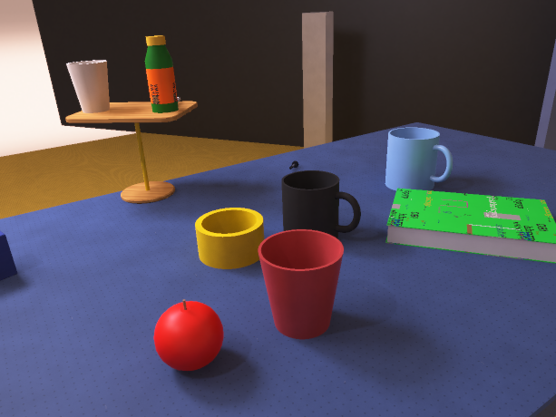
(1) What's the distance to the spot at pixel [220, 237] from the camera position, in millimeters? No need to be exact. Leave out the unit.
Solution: 569
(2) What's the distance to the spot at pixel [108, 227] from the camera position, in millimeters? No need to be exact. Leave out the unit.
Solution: 722
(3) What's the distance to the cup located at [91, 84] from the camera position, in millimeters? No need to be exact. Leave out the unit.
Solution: 749
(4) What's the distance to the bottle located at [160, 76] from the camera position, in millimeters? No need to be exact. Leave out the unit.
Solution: 722
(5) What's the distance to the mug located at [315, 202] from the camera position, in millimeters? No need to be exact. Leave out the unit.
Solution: 605
